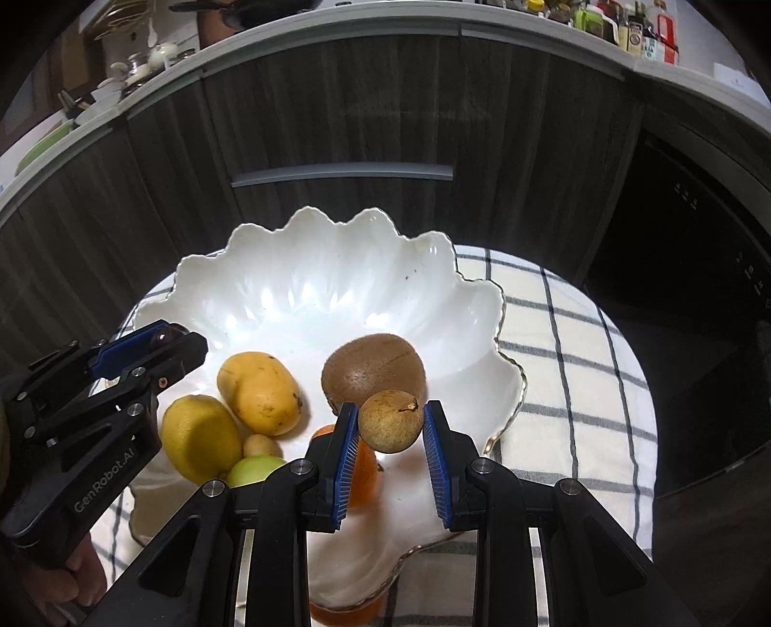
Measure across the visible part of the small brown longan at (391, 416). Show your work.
Actual size ~ 2.7 cm
Edge pixels: (391, 389), (391, 454)
Size in pixels = 454 - 389 = 65 px
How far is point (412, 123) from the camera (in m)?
0.511
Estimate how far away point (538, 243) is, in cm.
68.6
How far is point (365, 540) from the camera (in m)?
0.133
